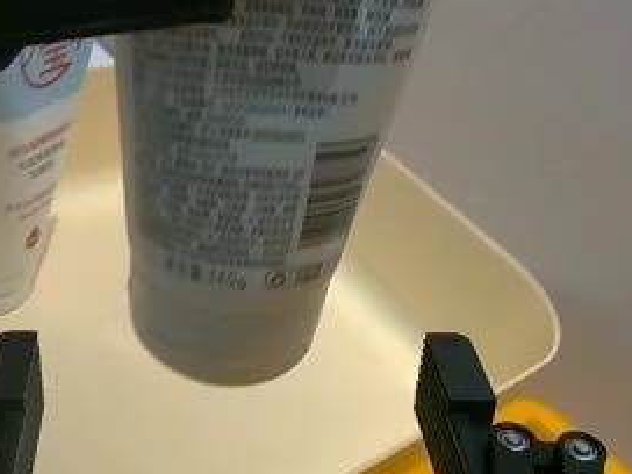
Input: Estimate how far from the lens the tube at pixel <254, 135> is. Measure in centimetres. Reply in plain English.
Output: The tube at pixel <254, 135> is at a depth of 16.5 cm.
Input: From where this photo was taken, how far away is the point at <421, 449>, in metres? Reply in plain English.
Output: The camera sees the point at <421, 449> at a depth of 0.345 m.
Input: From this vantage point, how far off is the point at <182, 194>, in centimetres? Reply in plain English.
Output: The z-distance from the camera to the point at <182, 194> is 17.7 cm.
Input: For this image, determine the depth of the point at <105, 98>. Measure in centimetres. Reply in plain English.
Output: The camera is separated from the point at <105, 98> by 48.1 cm.
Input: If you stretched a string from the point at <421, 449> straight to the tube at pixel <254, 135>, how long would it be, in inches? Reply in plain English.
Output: In the real scene, the point at <421, 449> and the tube at pixel <254, 135> are separated by 8.2 in, point to point.
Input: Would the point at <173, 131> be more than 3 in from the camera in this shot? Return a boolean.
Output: True
